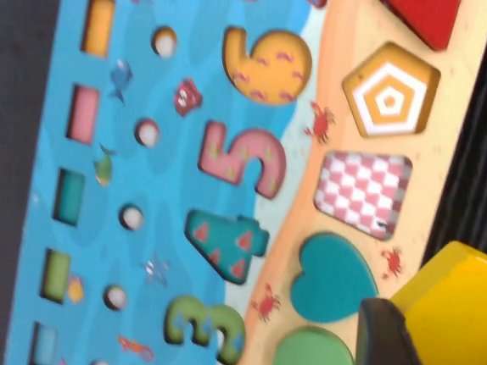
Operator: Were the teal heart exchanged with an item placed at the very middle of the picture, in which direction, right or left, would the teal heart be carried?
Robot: Left.
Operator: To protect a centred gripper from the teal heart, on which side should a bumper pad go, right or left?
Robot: Right.
